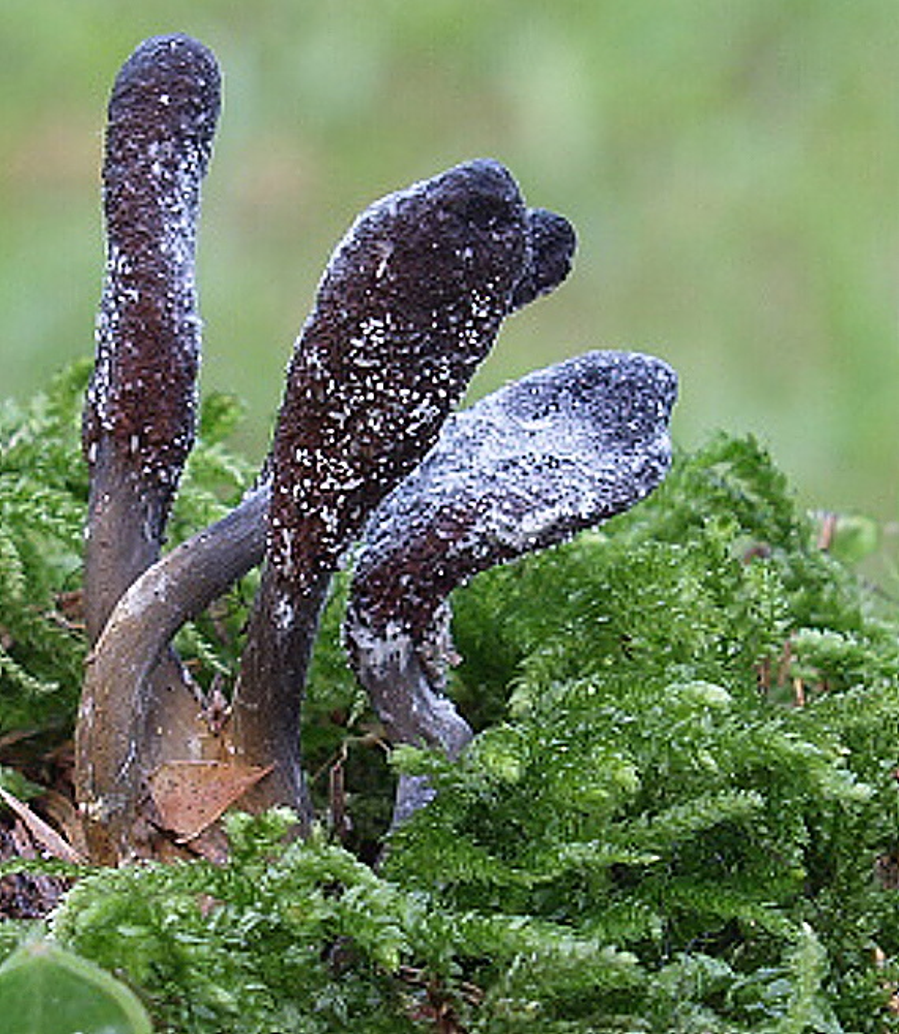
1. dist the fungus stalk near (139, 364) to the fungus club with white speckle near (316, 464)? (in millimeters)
24 mm.
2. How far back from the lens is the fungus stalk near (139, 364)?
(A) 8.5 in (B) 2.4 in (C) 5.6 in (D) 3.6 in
(A)
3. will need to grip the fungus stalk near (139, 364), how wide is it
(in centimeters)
0.8 cm.
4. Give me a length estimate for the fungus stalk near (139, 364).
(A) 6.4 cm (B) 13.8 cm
(A)
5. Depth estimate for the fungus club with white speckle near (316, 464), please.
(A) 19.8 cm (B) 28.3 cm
(A)
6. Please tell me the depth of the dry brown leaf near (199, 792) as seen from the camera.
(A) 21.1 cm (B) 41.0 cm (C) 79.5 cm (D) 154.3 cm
(A)
